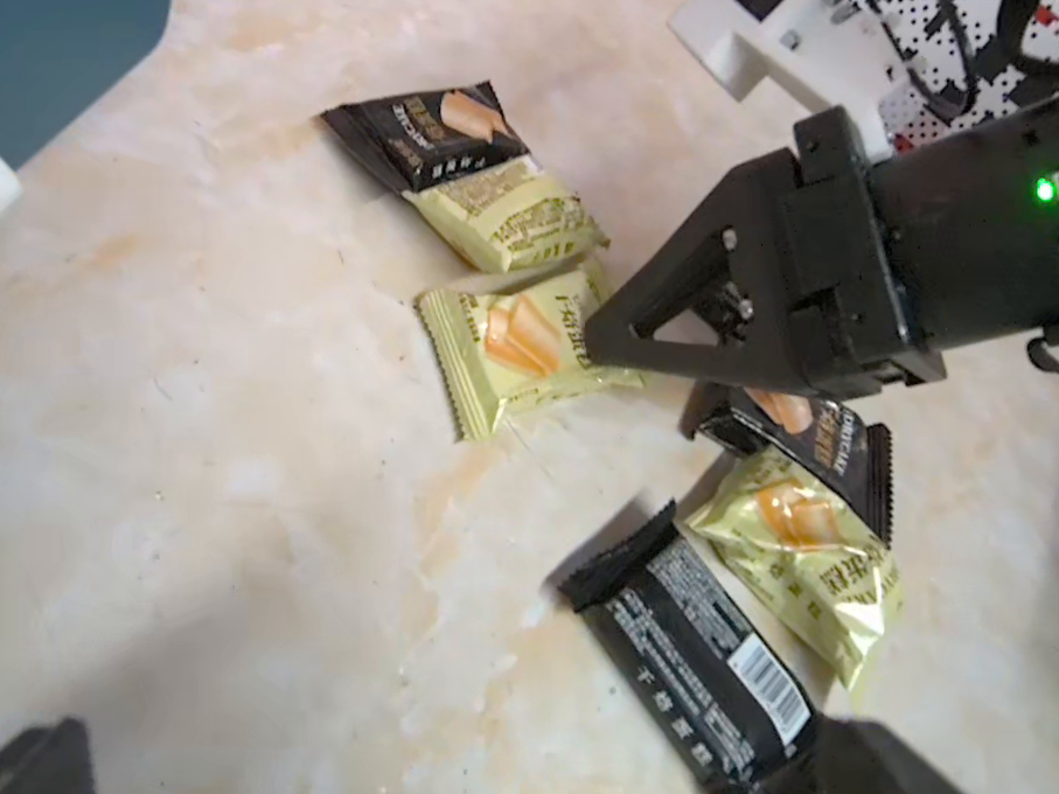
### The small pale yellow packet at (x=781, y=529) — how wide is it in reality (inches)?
1.6 inches

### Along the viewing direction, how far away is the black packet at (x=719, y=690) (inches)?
9.1 inches

